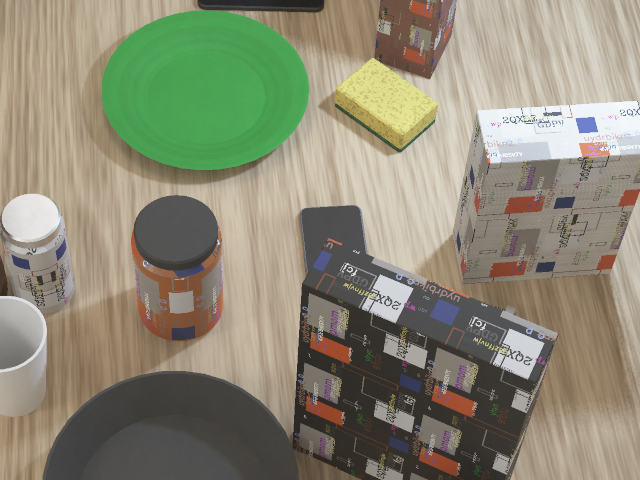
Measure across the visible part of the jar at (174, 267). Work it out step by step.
True size ≈ 8.4 cm
Edges: (134, 269), (221, 266)
Size in pixels = sqrt((221 - 134)^2 + (269 - 266)^2) = 87 px
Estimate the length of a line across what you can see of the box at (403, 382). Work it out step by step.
True size ≈ 21.1 cm
Edges: (299, 339), (525, 433)
Size in pixels = sqrt((525 - 299)^2 + (433 - 339)^2) = 245 px
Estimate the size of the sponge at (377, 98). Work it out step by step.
True size ≈ 10.6 cm
Edges: (348, 77), (423, 131)
Size in pixels = sqrt((423 - 348)^2 + (131 - 77)^2) = 92 px
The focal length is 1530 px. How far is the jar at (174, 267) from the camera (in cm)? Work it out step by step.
Distance = focal length * true size / size in pixels = 1530 * 8.4 / 87 = 147.7 cm
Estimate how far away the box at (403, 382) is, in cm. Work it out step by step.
Distance = focal length * true size / size in pixels = 1530 * 21.1 / 245 = 131.8 cm
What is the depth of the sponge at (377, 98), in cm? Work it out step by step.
Distance = focal length * true size / size in pixels = 1530 * 10.6 / 92 = 176.3 cm
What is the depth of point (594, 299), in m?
1.620
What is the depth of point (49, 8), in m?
1.821
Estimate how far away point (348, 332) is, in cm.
128.6
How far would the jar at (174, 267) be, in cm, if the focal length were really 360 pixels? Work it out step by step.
Distance = focal length * true size / size in pixels = 360 * 8.4 / 87 = 34.8 cm
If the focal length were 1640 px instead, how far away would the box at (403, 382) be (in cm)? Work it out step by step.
Distance = focal length * true size / size in pixels = 1640 * 21.1 / 245 = 141.2 cm
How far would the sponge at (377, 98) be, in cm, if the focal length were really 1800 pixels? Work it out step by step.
Distance = focal length * true size / size in pixels = 1800 * 10.6 / 92 = 207.4 cm
